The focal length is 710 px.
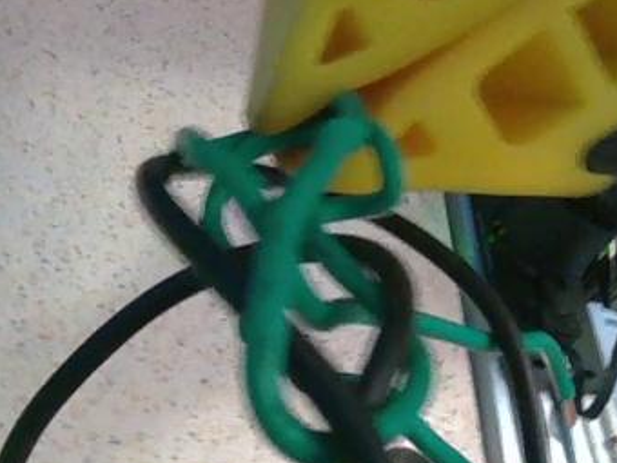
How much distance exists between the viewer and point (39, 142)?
0.367 m

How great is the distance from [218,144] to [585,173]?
4.3 cm

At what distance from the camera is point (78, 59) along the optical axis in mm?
416

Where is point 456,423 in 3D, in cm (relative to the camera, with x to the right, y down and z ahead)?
(7.5, 9.8, 35.1)

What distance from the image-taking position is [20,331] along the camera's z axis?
0.301 meters

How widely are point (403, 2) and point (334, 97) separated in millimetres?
12

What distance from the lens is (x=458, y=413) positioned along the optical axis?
35.6cm

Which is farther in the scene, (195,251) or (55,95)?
(55,95)

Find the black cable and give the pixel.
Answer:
[64, 382]

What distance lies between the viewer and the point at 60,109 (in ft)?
1.265

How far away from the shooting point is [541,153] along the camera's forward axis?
79 millimetres

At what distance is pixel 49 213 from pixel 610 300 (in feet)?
1.135

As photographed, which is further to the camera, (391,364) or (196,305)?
(196,305)

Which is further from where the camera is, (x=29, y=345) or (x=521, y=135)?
(x=29, y=345)

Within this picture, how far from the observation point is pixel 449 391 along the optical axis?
0.362 metres

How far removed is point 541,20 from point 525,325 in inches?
14.44

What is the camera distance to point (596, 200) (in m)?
0.366

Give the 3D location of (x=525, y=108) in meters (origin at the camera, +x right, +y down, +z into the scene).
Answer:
(0.025, -0.014, 0.081)
